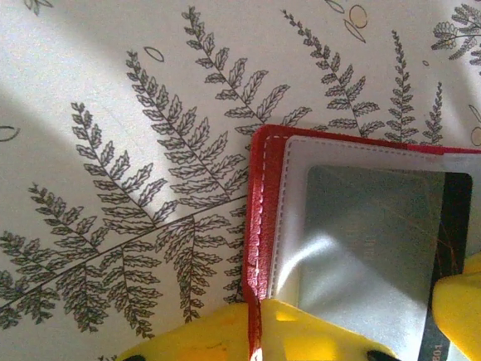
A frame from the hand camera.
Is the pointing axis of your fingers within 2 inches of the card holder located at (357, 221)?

yes

